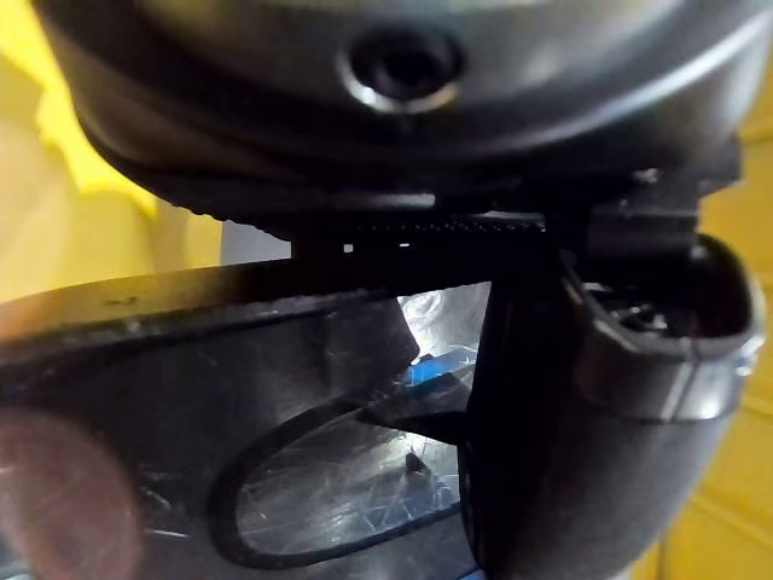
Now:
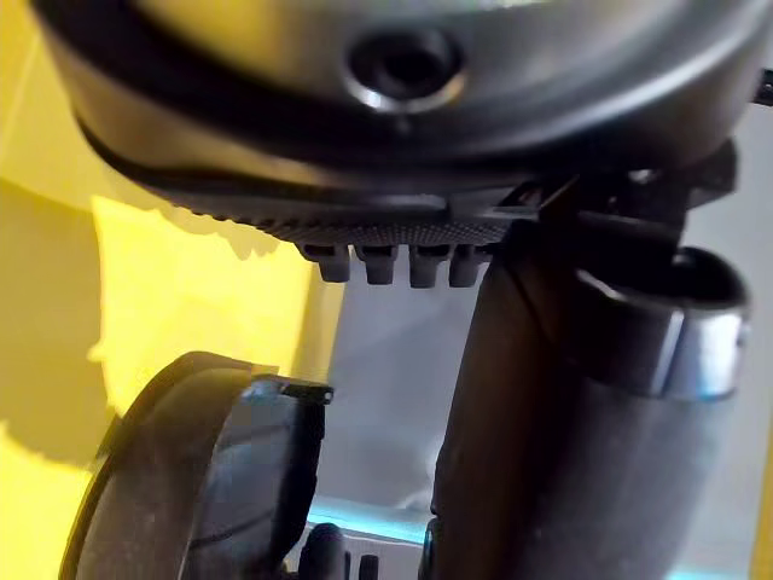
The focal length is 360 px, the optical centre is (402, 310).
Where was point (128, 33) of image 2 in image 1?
on the gripper
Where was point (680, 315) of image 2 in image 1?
moved
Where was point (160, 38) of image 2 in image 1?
on the gripper
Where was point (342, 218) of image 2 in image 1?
on the gripper
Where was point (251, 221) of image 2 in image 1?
on the gripper
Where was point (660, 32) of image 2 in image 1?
on the gripper
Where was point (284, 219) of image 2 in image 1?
on the gripper
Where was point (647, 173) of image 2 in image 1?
on the gripper
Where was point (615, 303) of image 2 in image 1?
on the gripper
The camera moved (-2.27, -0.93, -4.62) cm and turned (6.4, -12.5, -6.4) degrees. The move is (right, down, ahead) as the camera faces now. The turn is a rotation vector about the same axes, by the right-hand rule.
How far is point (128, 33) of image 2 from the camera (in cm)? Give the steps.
In image 1: it moves with the camera, so can't triangulate
Depth ≈ 3.8 cm
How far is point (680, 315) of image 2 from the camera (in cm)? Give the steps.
In image 1: it moved, so can't triangulate
Depth ≈ 3.9 cm
